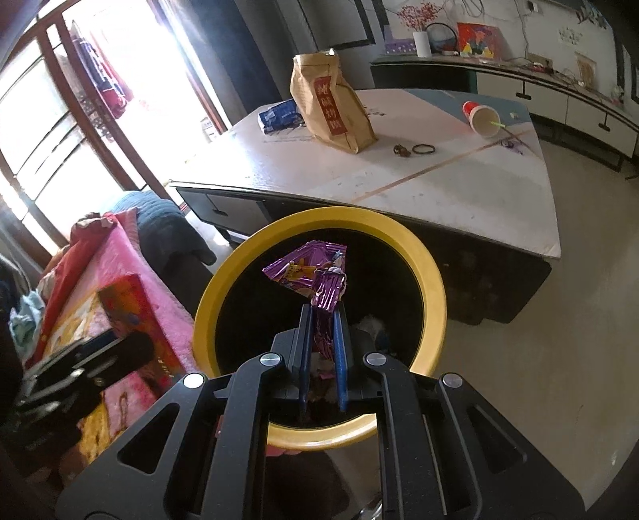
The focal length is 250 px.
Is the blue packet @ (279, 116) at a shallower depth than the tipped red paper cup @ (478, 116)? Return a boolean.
False
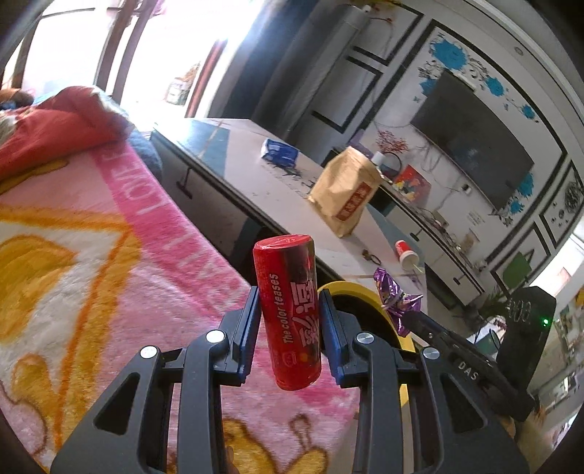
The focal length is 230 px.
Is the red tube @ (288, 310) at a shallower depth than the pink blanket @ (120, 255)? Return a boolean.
True
